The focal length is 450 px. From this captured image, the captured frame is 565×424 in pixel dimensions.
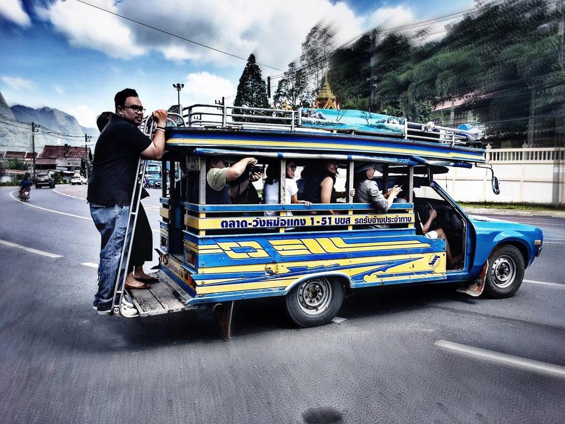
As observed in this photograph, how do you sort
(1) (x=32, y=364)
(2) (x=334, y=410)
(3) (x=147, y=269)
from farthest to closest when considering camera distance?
1. (3) (x=147, y=269)
2. (1) (x=32, y=364)
3. (2) (x=334, y=410)

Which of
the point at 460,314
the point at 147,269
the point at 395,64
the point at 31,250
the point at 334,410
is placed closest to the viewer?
the point at 334,410

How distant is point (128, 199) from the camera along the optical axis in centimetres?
421

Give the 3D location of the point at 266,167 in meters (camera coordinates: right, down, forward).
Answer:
(-0.17, -0.48, 4.75)

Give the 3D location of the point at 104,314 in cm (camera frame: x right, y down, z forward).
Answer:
(-162, 93, 407)

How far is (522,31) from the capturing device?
3334 cm

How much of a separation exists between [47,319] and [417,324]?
406 centimetres

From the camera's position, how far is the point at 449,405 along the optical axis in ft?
10.3

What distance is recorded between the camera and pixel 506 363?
3.85 m

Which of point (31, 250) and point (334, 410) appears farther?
point (31, 250)

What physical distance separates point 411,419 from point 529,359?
1656 mm

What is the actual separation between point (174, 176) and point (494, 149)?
69.8 ft

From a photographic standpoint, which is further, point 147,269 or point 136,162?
point 147,269

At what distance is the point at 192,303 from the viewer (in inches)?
157

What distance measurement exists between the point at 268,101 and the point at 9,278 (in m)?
33.9

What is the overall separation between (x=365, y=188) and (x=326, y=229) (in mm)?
677

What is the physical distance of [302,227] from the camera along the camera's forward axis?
4.48m

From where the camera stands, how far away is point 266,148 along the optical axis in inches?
166

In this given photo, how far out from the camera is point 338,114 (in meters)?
4.78

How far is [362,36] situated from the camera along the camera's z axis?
102 feet

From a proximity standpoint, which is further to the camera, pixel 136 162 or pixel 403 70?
pixel 403 70

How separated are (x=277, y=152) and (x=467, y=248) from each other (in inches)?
111

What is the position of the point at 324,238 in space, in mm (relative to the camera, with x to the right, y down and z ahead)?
(419, 263, 4500)
